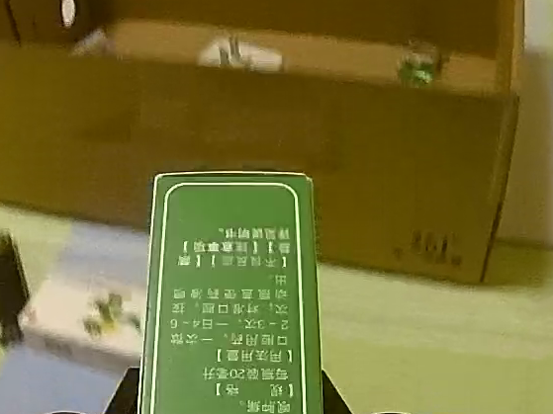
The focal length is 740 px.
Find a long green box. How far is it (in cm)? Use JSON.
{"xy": [232, 365], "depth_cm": 11.0}
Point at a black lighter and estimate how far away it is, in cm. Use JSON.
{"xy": [2, 285], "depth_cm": 41.3}
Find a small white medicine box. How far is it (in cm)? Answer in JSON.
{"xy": [83, 317], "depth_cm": 36.6}
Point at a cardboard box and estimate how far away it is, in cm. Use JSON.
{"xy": [229, 139], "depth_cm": 35.9}
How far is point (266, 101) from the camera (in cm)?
33.2
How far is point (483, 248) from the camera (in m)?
0.36
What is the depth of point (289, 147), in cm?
35.0
